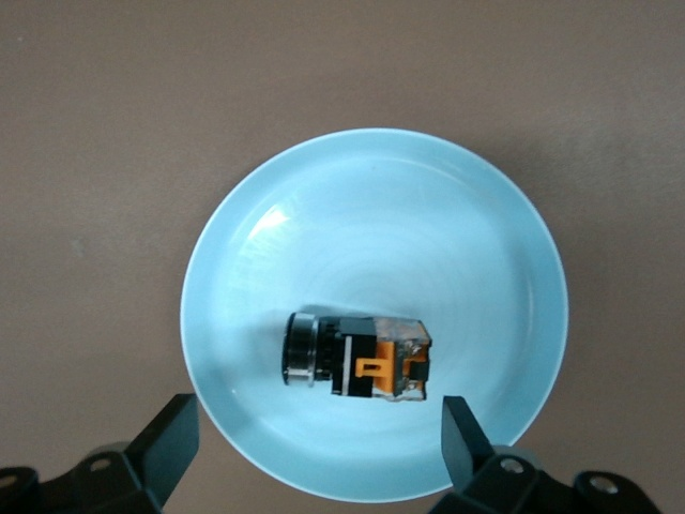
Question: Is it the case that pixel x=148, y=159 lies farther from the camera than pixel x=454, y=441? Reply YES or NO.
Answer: YES

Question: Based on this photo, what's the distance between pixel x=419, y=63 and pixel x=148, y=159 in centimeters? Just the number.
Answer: 14.1

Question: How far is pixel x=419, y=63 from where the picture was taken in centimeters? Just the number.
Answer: 19.9

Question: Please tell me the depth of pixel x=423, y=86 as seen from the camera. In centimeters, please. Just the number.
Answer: 20.1

